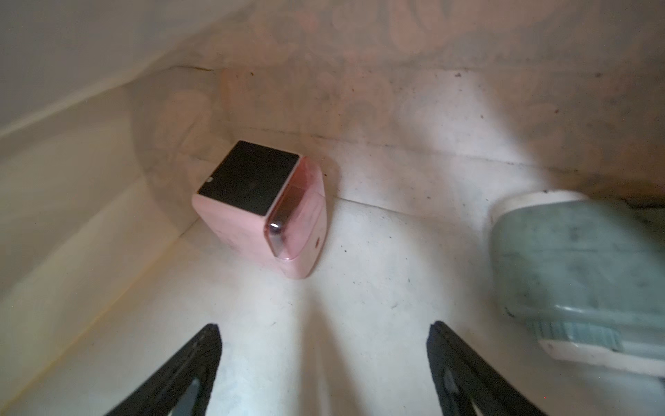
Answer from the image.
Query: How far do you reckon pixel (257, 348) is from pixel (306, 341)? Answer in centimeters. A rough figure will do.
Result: 3
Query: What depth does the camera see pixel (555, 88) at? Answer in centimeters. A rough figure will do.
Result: 13
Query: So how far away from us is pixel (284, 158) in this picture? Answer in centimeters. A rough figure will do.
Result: 16
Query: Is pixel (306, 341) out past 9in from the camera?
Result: No
